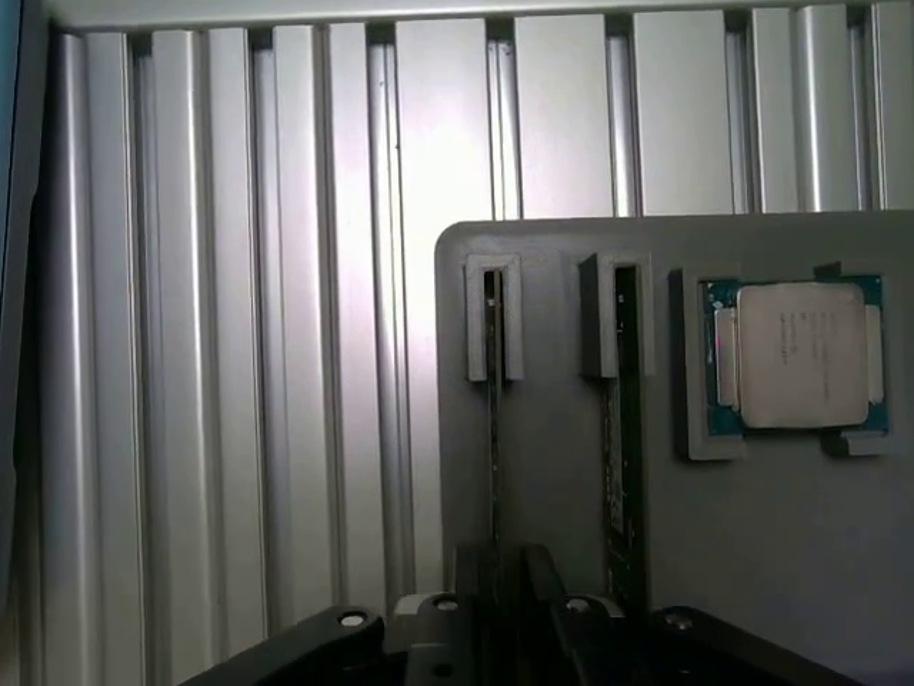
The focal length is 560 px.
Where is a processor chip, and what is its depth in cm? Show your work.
Location: (801, 332)
Opposite edges: (799, 283), (806, 428)
Span in pixels = √((806 − 799)² + (428 − 283)²) = 145 px
Physical span ≈ 4.2 cm
Distance from the camera = focal length × physical span ÷ span in pixels = 560 × 4.2 ÷ 145 = 16.2 cm
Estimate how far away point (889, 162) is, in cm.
18.4
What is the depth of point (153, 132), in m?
0.187
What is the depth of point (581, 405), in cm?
17.6
